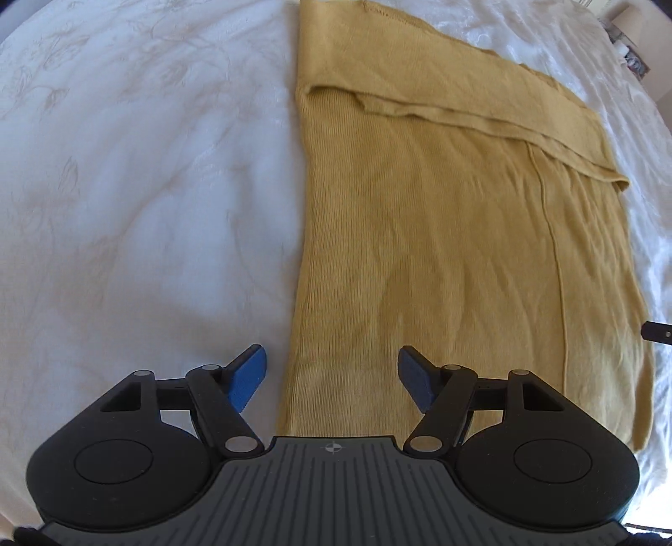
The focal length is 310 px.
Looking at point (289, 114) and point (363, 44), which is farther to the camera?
point (363, 44)

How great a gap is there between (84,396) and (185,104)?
0.196 meters

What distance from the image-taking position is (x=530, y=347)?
0.598 feet

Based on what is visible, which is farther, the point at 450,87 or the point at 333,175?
the point at 450,87

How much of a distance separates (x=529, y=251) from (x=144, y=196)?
26.4cm

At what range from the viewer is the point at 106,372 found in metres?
0.126

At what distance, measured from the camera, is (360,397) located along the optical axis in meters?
0.153

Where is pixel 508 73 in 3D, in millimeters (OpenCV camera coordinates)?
(197, -233, 252)

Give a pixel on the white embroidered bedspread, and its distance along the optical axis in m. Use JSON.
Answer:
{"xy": [125, 209], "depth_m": 0.152}

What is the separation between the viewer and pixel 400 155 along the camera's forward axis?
20.0 centimetres

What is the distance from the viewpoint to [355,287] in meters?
0.170

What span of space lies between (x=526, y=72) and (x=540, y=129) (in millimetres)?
107

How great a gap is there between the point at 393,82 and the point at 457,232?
0.138 metres

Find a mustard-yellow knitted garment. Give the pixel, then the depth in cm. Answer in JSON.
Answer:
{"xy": [441, 234], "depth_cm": 19.0}

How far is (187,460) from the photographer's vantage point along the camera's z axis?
0.052 meters

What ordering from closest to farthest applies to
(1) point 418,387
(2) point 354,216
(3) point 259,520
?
1. (3) point 259,520
2. (1) point 418,387
3. (2) point 354,216

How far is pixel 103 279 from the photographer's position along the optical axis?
0.139m

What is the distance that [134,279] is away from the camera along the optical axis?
14.4 cm

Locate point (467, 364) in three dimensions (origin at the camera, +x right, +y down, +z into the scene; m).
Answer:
(0.081, 0.049, 0.171)
